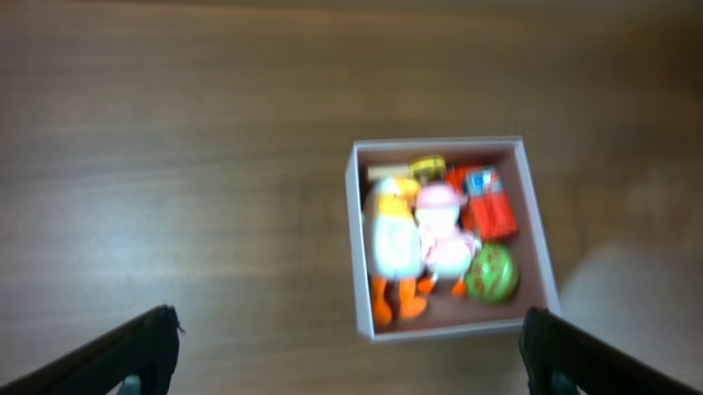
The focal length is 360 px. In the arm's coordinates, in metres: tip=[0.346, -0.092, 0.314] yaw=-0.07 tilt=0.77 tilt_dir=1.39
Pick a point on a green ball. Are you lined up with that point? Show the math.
Green ball: at (494, 273)
Spot straight below the gripper: (317, 314)
Gap right in the image ≈ 0.184 m
Gap up in the image ≈ 0.044 m
Image right, in the arm's axes = (cos(yaw), sin(yaw)) = (cos(-0.07), sin(-0.07)) = (0.998, -0.070)
Image up, in the arm's axes = (-sin(yaw), cos(yaw)) = (0.070, 0.998)
Move = gap right * image right + gap up * image up = 0.184 * (0.998, -0.070) + 0.044 * (0.070, 0.998) = (0.187, 0.031) m
Target = tip + move = (0.346, -0.092) + (0.187, 0.031) = (0.533, -0.061) m
Distance to move = sqrt(0.187^2 + 0.031^2) = 0.190 m
Lined up (within 0.02 m)? 0.190 >= 0.02, so no
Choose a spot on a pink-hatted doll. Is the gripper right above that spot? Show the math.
Pink-hatted doll: at (450, 246)
Spot straight below the gripper: (317, 314)
Gap right in the image ≈ 0.135 m
Gap up in the image ≈ 0.071 m
Image right, in the arm's axes = (cos(yaw), sin(yaw)) = (cos(-0.07), sin(-0.07)) = (0.998, -0.070)
Image up, in the arm's axes = (-sin(yaw), cos(yaw)) = (0.070, 0.998)
Move = gap right * image right + gap up * image up = 0.135 * (0.998, -0.070) + 0.071 * (0.070, 0.998) = (0.140, 0.061) m
Target = tip + move = (0.346, -0.092) + (0.140, 0.061) = (0.486, -0.031) m
Distance to move = sqrt(0.140^2 + 0.061^2) = 0.153 m
Lined up (within 0.02 m)? 0.153 >= 0.02, so no
